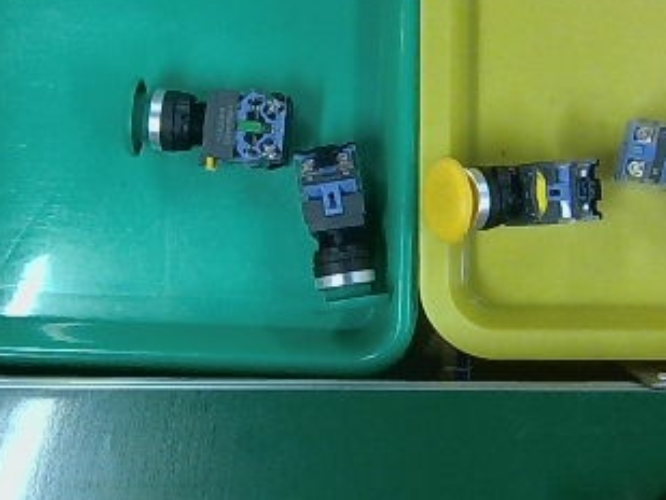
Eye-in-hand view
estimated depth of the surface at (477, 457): 43 cm
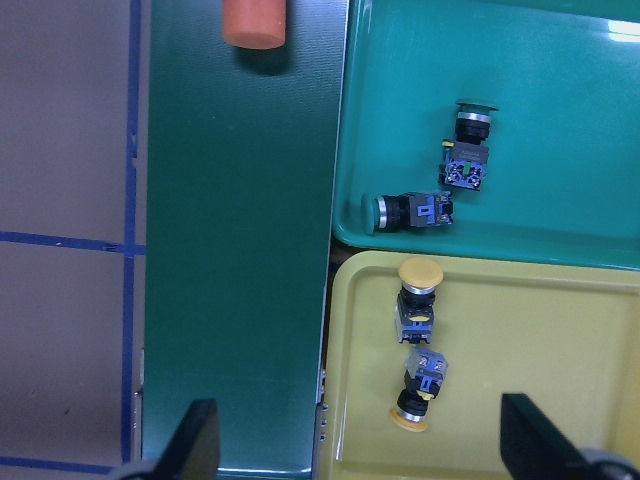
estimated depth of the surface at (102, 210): 45 cm
